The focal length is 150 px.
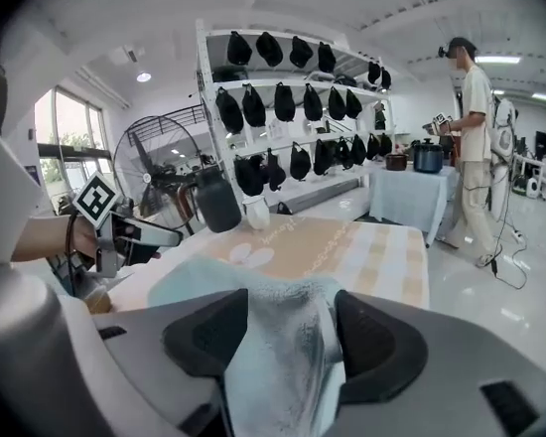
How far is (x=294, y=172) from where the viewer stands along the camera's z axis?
103.3cm

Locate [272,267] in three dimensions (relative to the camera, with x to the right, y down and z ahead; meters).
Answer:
(-0.002, 0.102, 0.301)

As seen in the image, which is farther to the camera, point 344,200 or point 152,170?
point 344,200

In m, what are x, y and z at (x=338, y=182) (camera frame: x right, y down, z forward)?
(0.569, -0.321, 1.217)

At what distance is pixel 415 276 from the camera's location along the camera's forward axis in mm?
167

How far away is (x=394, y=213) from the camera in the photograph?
115.1 cm

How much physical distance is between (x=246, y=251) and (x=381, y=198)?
1439mm

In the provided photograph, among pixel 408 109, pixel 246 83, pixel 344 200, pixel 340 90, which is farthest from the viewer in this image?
pixel 408 109

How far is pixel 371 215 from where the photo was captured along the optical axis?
4.510 ft

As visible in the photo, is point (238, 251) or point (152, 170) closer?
point (238, 251)

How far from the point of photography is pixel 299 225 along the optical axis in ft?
1.40

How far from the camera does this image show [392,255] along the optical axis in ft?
0.73

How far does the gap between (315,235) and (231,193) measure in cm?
32.7

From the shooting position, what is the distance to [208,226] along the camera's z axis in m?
0.53

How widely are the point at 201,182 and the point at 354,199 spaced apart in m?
1.94

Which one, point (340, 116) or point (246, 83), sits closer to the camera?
point (246, 83)

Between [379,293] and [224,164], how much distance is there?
3.045 feet

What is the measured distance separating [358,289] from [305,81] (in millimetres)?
1285

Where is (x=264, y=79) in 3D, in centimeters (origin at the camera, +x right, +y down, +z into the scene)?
(-7.7, -89.4, 76.1)

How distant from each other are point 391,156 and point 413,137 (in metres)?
4.25

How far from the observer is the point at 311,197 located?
197.2 cm

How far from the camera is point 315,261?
0.28m

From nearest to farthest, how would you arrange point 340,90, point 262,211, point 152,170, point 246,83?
point 262,211
point 246,83
point 152,170
point 340,90
